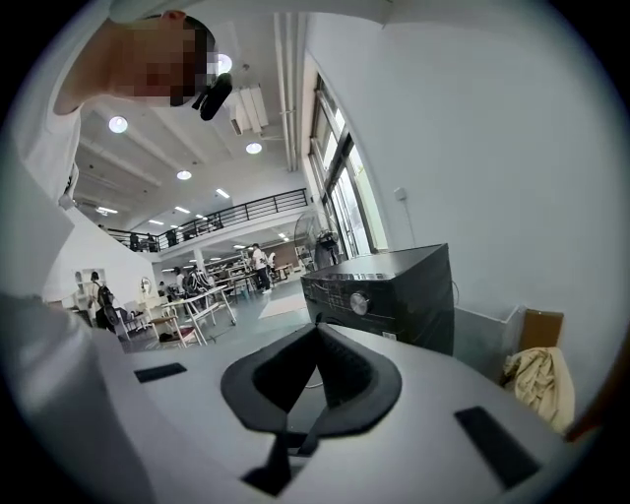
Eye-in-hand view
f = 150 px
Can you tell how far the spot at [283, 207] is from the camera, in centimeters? 578.4 cm.
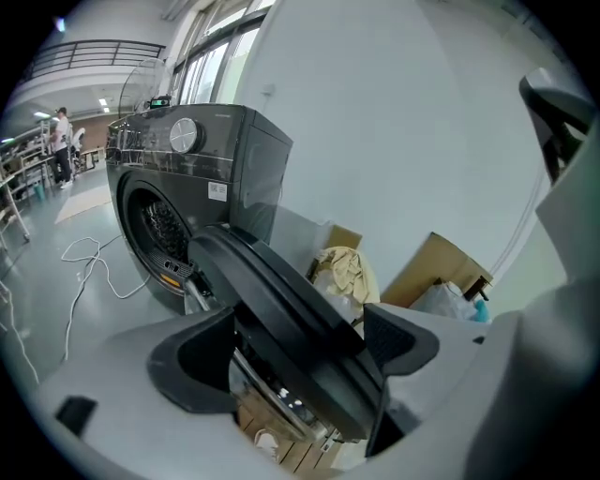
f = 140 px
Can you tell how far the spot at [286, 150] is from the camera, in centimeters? 55.0 cm.
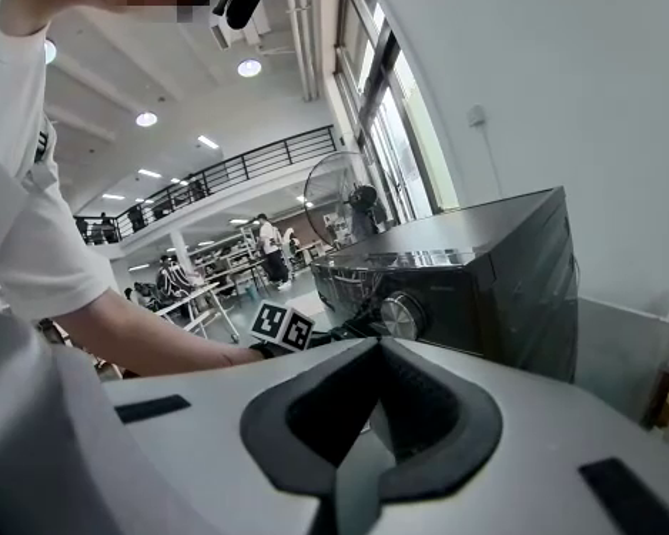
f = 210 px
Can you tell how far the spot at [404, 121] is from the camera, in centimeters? 189.6 cm.
